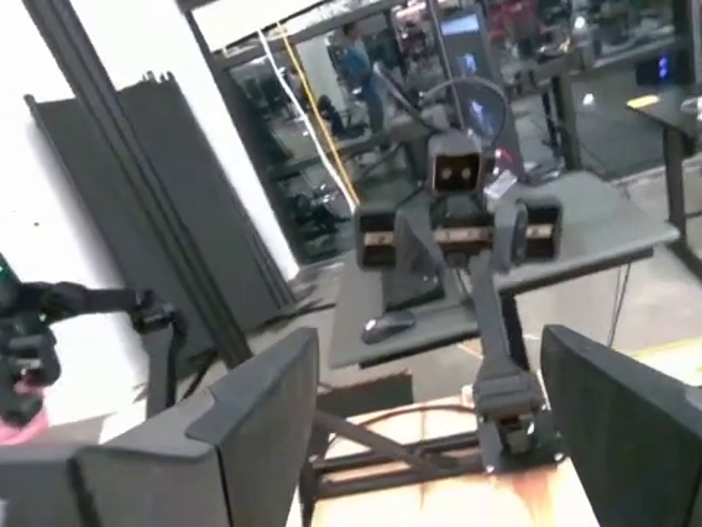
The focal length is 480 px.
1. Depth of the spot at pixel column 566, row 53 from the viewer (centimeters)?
108.1 cm.
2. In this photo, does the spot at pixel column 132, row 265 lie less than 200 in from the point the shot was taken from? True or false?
true
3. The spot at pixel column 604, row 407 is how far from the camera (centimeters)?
It's about 7.6 cm away.
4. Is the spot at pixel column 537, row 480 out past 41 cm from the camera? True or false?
true
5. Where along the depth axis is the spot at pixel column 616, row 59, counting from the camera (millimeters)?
That's 3321 mm.
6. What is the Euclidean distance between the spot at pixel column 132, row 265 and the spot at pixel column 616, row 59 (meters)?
Best guess: 3.628 m.
